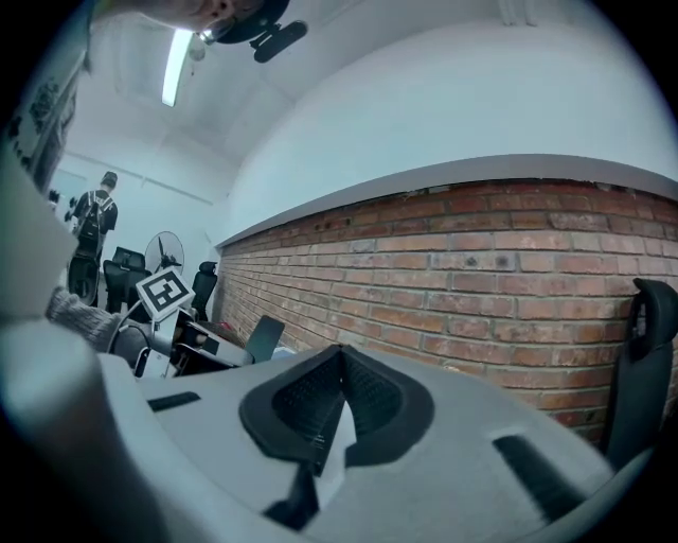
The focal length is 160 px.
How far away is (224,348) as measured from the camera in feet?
0.582

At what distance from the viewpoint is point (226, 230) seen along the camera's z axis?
1692 mm

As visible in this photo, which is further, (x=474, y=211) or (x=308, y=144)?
(x=308, y=144)

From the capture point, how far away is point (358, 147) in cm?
52.0

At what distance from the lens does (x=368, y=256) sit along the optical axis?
22.71 inches

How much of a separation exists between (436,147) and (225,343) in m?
0.622

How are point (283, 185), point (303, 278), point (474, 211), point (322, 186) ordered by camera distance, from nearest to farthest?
point (474, 211)
point (322, 186)
point (303, 278)
point (283, 185)

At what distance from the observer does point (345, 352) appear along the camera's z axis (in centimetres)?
9.7

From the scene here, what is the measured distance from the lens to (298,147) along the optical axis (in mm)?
875

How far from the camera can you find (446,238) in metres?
0.414

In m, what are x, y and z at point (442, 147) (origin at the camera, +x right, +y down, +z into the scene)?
(0.273, -0.321, 0.323)

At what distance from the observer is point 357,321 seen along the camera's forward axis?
0.546m

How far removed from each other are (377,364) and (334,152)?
0.772 metres

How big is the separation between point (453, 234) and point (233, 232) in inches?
67.81

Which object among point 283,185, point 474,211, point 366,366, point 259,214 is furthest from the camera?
point 259,214

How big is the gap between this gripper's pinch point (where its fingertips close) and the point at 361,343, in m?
0.464

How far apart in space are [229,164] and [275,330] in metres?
3.553

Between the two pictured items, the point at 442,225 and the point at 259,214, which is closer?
the point at 442,225

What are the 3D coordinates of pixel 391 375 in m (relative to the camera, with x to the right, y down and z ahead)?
(0.025, 0.053, 0.068)

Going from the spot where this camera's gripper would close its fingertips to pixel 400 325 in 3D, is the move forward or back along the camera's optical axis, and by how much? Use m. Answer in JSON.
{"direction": "forward", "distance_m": 0.343}

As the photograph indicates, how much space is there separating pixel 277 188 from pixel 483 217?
1.042 m

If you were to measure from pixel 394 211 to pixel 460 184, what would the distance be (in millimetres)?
239

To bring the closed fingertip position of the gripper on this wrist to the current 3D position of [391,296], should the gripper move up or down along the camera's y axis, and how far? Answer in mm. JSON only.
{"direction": "down", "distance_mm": 36}

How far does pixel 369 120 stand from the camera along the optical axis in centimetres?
51.7

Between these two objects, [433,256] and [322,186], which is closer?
[433,256]

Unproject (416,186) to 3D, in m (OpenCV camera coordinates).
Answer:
(0.240, -0.256, 0.439)

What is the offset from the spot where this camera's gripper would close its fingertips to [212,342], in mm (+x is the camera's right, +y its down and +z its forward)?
(-166, 47, 65)
